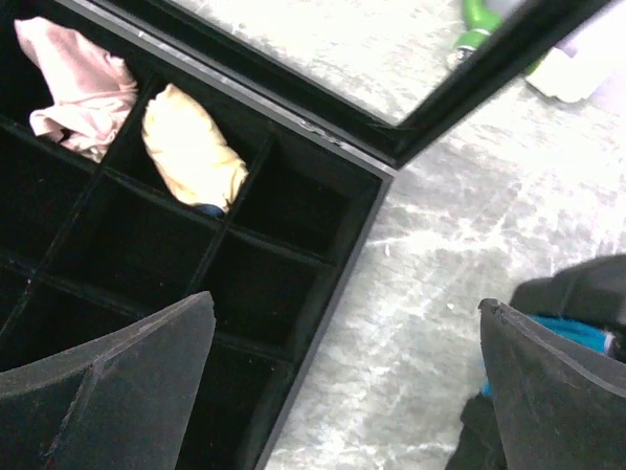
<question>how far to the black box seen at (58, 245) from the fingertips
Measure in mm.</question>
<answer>About 225 mm</answer>
